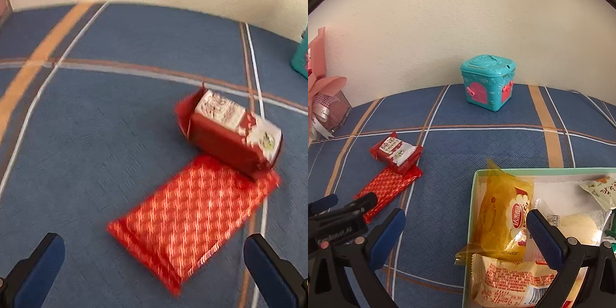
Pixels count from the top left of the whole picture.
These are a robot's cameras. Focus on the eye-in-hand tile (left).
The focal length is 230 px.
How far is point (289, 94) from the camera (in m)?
0.202
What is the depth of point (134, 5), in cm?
25.8
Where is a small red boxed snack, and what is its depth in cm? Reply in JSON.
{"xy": [232, 134], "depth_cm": 14.1}
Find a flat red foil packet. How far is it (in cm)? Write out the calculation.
Position in the image: (193, 220)
Edge pixels: (169, 180), (229, 238)
Size in pixels = sqrt((229 - 169)**2 + (238 - 180)**2) = 83 px
Real size ~ 5.6 cm
Depth = focal length * real size / size in pixels = 230 * 5.6 / 83 = 15.5 cm
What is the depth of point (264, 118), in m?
0.186
